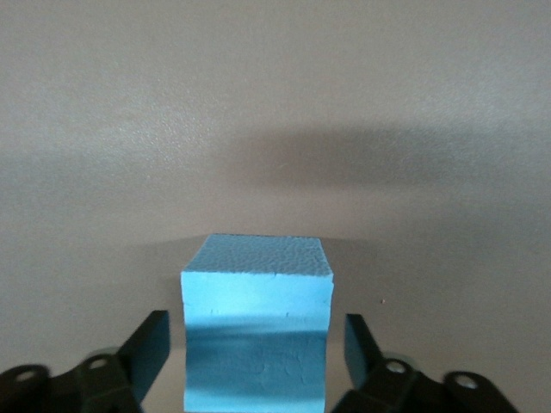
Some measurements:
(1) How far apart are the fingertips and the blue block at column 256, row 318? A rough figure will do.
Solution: 5 cm away.
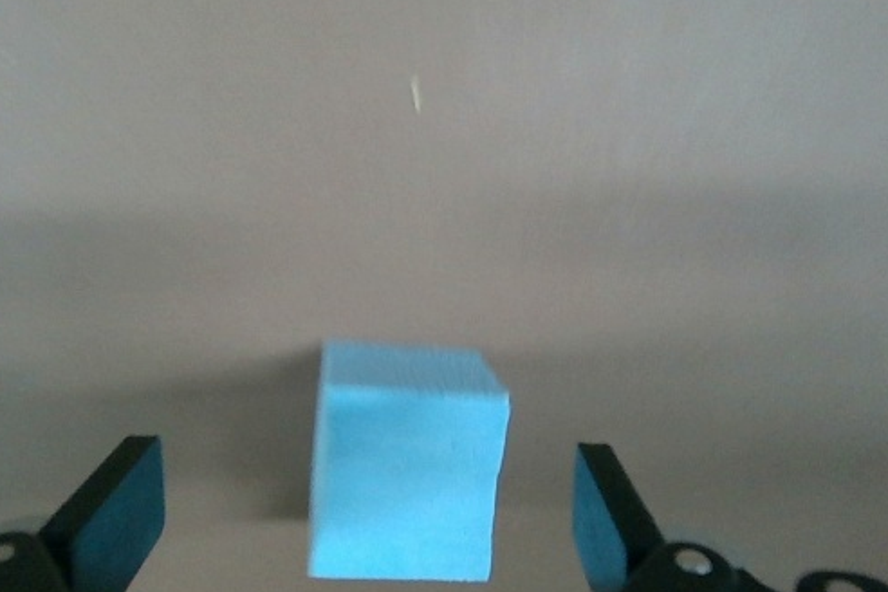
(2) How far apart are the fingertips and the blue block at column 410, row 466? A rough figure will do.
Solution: 3 cm away.
